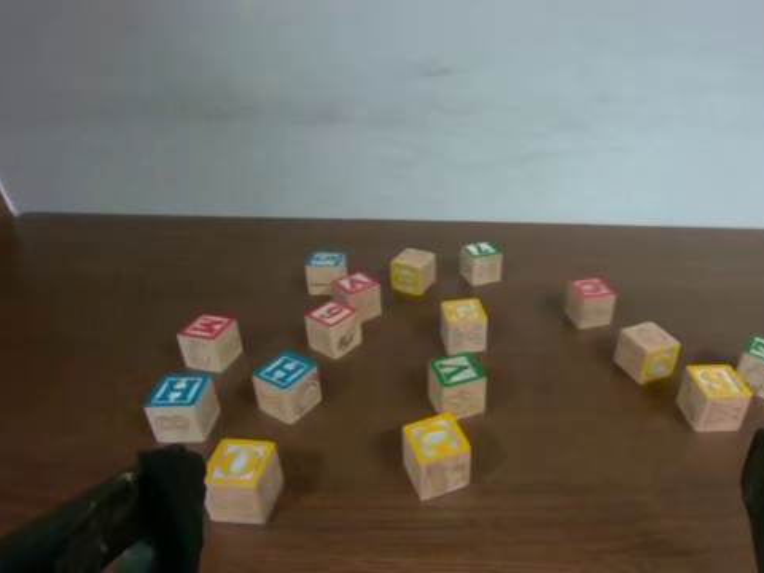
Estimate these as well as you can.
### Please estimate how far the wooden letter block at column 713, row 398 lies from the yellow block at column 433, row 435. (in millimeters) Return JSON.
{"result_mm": 177}

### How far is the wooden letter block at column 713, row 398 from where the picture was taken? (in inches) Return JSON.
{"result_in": 12.7}

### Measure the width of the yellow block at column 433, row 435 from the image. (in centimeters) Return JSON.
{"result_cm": 2.9}

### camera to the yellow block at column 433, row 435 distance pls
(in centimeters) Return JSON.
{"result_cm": 29.2}

